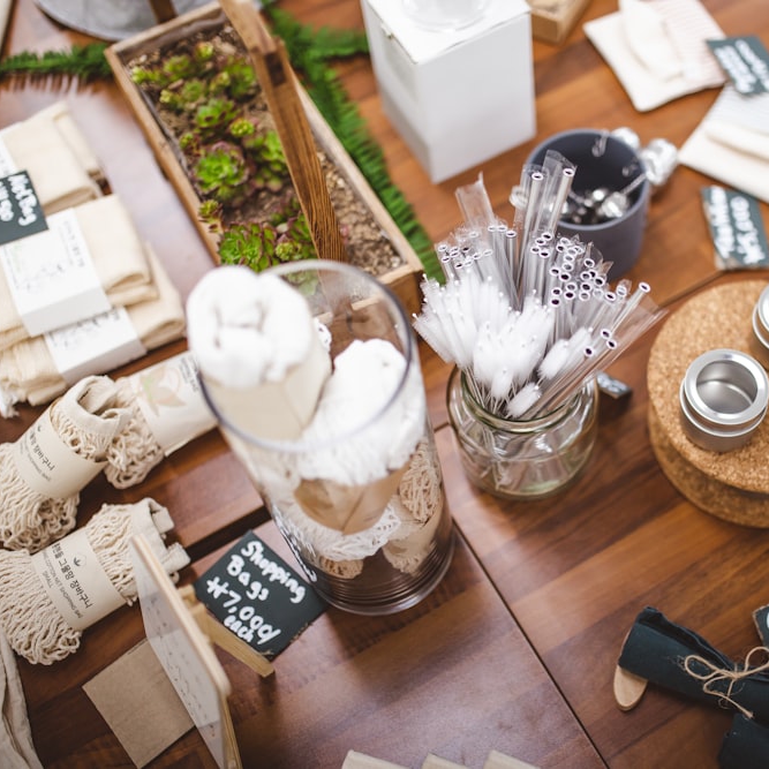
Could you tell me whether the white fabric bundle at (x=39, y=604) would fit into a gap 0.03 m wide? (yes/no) no
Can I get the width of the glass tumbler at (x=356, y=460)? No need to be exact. The glass tumbler at (x=356, y=460) has a width of 0.13 m.
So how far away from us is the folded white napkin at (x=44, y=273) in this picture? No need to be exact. The camera sees the folded white napkin at (x=44, y=273) at a depth of 1.00 m.
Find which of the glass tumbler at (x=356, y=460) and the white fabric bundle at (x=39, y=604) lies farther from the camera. Between the glass tumbler at (x=356, y=460) and the white fabric bundle at (x=39, y=604), the one lying at greater depth is the white fabric bundle.
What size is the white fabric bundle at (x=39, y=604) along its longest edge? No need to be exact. End to end, the white fabric bundle at (x=39, y=604) spans about 0.16 m.
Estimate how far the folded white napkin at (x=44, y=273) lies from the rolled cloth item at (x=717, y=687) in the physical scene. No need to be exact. From the rolled cloth item at (x=717, y=687) to the folded white napkin at (x=44, y=273) it is 0.66 m.
